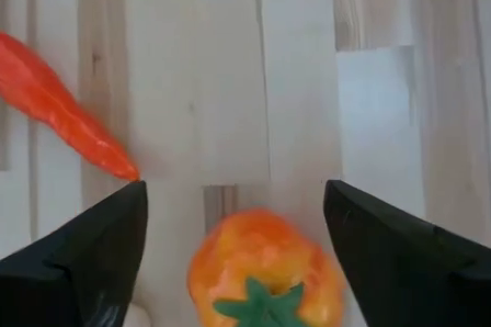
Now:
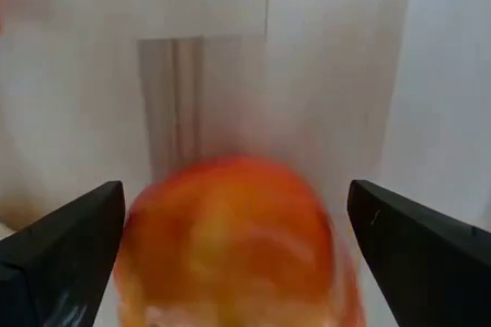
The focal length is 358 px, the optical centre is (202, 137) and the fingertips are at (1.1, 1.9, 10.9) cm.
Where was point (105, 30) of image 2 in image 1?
[187, 180]
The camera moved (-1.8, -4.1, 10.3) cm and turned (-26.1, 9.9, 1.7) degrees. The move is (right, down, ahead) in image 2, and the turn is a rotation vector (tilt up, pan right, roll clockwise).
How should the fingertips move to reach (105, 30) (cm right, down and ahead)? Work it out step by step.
Same point in image 1: (187, 180)
Lens distortion: small, but the parallax is too slight for a reliable depth
Estimated depth ≈ 11.9 cm
Right of the camera = (x - centre x) * depth / focal length = (105 - 202) * 11.9 / 358 = -3.2 cm
Down from the camera = (y - centre y) * depth / focal length = (30 - 137) * 11.9 / 358 = -3.6 cm
Offset = (right, down, depth) - fingertips = (-3.2, -3.6, 11.9) - (1.1, 1.9, 10.9) = (-4.3, -5.5, 1.0) cm
Between the fingers? no
